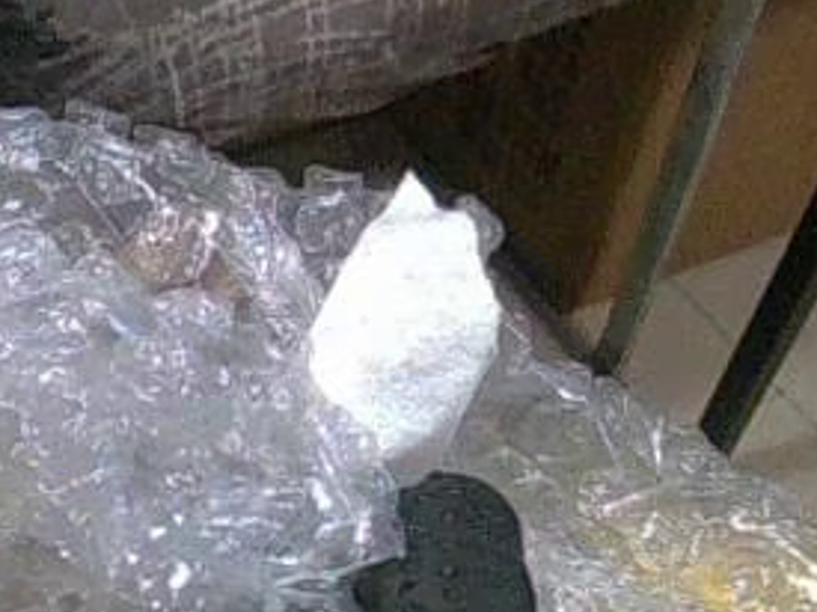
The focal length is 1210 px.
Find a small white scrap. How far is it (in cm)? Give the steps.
Position in the image: (402, 337)
Endpoints: (330, 290), (484, 367)
Size in the image = √((484 − 330)² + (367 − 290)²) = 172 px
Actual size ≈ 1.3 cm
Depth = focal length × actual size / size in the image = 1210 × 1.3 / 172 = 9.1 cm
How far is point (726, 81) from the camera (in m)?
0.720
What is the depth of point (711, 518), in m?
0.108
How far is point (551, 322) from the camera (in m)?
0.991
